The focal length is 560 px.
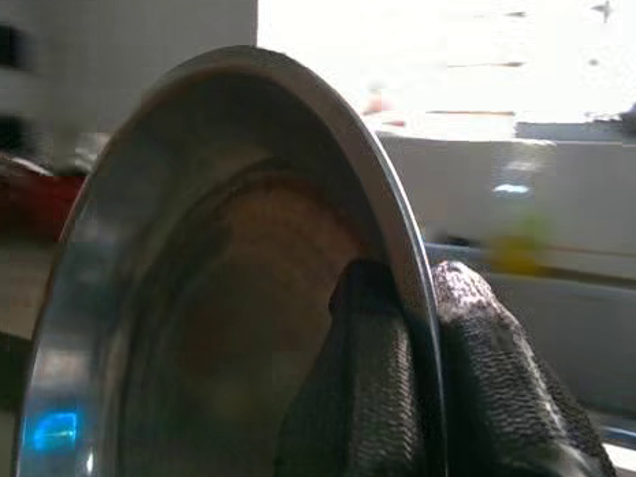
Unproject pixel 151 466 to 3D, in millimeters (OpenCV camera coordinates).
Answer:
(-55, 75, 188)

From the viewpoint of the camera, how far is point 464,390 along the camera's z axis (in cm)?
6.7

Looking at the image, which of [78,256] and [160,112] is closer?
[160,112]

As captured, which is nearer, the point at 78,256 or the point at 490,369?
the point at 490,369

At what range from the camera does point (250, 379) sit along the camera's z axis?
0.163m

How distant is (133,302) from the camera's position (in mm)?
202

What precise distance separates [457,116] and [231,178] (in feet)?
2.933

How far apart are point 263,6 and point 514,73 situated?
1.627 feet

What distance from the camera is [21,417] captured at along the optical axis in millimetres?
194

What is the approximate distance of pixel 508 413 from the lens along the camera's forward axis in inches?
2.40

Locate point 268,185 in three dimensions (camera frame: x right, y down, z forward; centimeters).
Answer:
(-1.4, -1.5, 15.9)

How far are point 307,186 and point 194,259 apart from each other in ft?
0.196

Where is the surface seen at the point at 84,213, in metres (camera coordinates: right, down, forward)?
(-0.078, -0.008, 0.191)

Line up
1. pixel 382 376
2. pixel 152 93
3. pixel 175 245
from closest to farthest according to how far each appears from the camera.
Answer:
pixel 382 376 < pixel 152 93 < pixel 175 245

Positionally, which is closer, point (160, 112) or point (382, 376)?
point (382, 376)

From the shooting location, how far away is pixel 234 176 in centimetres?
17.0

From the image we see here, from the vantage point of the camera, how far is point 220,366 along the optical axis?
0.574ft

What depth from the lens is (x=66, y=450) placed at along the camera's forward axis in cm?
19.5

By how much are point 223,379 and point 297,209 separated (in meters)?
0.061

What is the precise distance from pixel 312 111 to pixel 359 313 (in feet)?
0.154

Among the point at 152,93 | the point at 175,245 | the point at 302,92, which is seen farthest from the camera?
the point at 175,245

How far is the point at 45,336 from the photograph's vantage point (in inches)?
7.83

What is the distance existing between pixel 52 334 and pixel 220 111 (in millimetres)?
104
